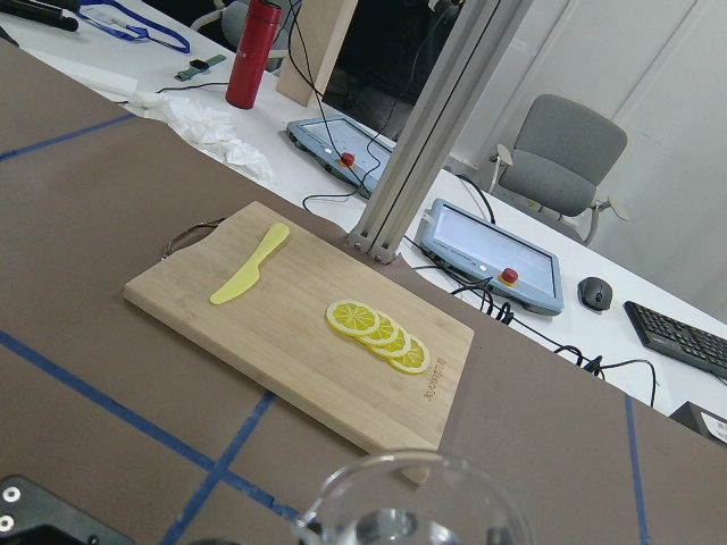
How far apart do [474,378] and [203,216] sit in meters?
0.380

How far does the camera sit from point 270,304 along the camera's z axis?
54.9cm

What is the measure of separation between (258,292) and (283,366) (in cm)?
9.8

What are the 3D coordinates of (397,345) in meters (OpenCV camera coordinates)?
(0.035, 0.081, 0.566)

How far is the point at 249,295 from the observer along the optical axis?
1.791ft

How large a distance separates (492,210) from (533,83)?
1302 mm

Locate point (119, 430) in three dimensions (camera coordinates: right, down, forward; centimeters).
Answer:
(-18.9, 12.4, 40.4)

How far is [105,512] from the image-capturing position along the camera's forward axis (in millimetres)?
357

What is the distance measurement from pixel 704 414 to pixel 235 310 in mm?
751

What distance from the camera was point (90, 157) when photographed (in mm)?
648

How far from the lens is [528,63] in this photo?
7.483 feet

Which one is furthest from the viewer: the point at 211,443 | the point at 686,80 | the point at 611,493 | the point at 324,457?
the point at 686,80

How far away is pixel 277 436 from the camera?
0.455 meters

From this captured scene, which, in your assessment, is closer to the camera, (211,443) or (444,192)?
(211,443)

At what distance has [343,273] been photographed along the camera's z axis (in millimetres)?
641

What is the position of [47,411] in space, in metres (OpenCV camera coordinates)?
(-0.238, 0.106, 0.393)

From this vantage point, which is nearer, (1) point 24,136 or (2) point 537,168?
(1) point 24,136

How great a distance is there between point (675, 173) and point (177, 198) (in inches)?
92.30

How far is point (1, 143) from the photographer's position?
60.1 cm

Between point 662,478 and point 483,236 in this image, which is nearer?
point 662,478

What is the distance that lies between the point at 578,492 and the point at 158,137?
0.688 metres

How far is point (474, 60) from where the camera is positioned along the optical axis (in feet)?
1.841

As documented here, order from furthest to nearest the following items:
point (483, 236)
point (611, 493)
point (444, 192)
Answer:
point (444, 192)
point (483, 236)
point (611, 493)
